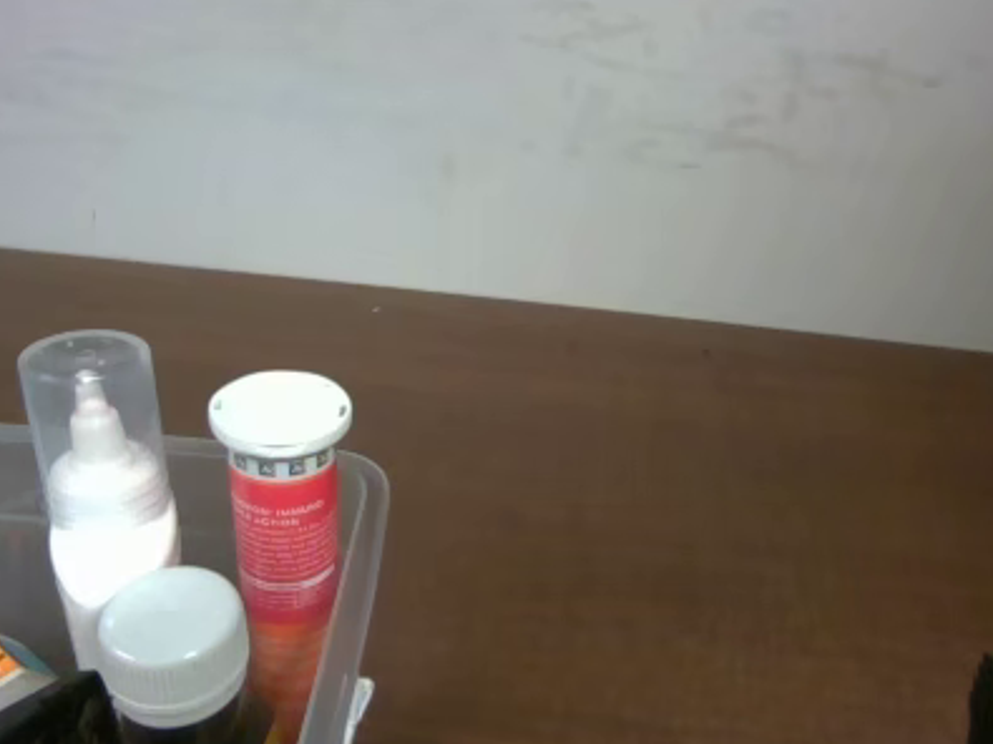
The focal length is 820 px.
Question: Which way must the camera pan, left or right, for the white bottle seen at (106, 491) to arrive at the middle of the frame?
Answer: Left.

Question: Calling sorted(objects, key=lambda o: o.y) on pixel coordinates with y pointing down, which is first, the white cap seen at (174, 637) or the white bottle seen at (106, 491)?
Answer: The white bottle.

